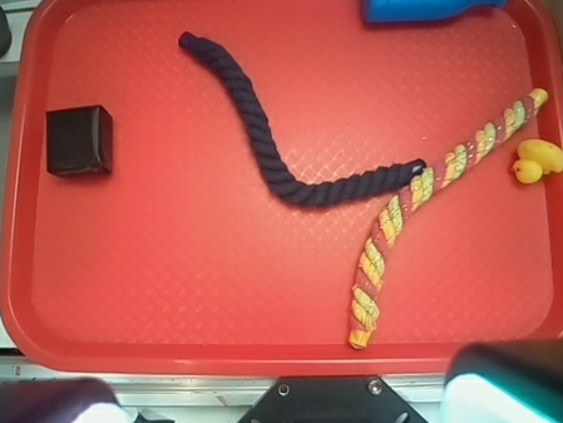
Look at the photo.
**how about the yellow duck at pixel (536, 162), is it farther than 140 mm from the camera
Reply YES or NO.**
YES

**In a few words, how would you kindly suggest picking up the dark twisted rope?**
Pinch it gently near its middle.

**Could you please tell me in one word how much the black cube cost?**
Unknown

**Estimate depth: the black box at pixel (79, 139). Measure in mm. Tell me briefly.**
Close to 284 mm.

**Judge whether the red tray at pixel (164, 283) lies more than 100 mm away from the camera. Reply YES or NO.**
YES

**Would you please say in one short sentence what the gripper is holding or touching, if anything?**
The gripper doesn't appear to be holding or touching anything.

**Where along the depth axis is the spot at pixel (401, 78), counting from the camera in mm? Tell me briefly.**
Looks like 312 mm.

